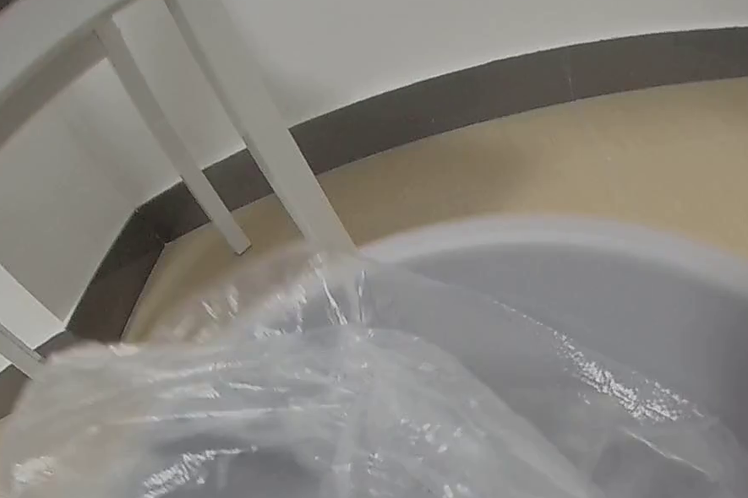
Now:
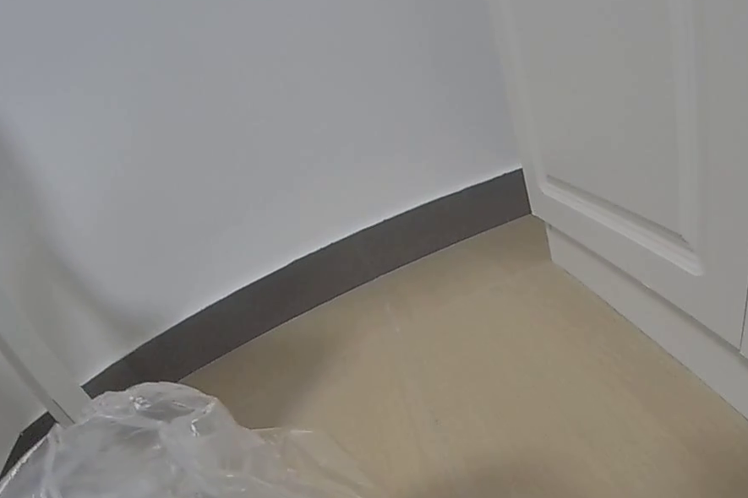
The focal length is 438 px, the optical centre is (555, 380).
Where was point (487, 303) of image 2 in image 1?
[713, 155]
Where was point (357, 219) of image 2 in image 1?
[574, 32]
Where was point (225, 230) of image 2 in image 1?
[425, 10]
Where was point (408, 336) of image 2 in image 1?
[625, 167]
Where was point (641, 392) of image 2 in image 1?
out of view
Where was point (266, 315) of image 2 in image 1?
[447, 113]
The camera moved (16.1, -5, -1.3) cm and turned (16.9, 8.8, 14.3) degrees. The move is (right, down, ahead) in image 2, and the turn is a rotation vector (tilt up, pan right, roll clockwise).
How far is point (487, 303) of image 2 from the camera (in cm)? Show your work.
Same point in image 1: (713, 155)
Lens distortion: too large to triangulate
Estimated depth ≈ 62.4 cm
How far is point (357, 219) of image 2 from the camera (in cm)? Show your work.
Same point in image 1: (574, 32)
Lens distortion: too large to triangulate
Estimated depth ≈ 67.9 cm
